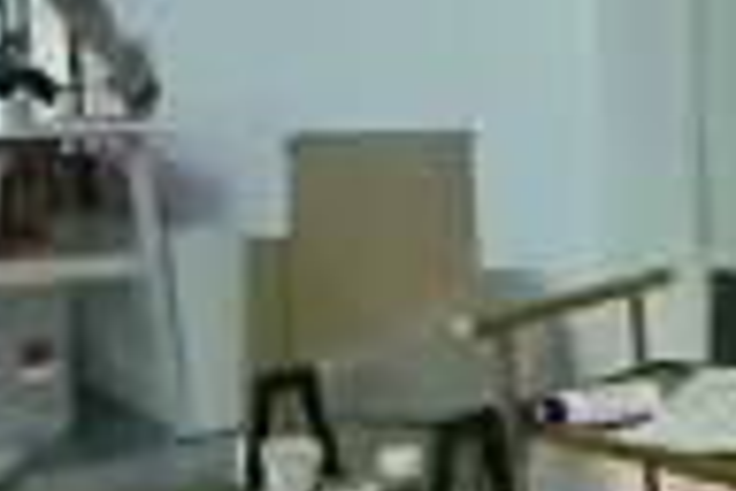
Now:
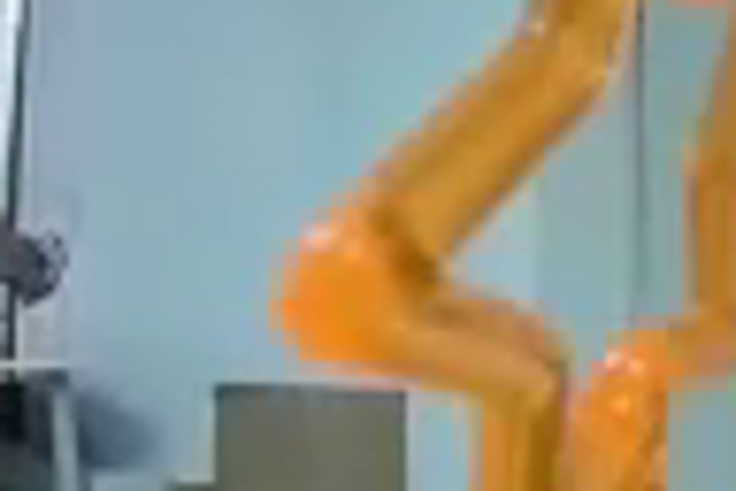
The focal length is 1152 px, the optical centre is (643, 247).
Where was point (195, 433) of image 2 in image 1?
[268, 187]
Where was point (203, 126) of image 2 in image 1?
out of view
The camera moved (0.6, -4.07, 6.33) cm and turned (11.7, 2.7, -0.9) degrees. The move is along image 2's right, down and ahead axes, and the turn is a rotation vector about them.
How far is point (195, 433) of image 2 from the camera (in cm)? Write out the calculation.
Match in image 1: (268, 187)
Lens distortion: too large to triangulate
Depth ≈ 236.0 cm
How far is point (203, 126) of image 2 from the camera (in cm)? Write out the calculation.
Match in image 1: out of view, so can't triangulate
Depth ≈ 237.7 cm
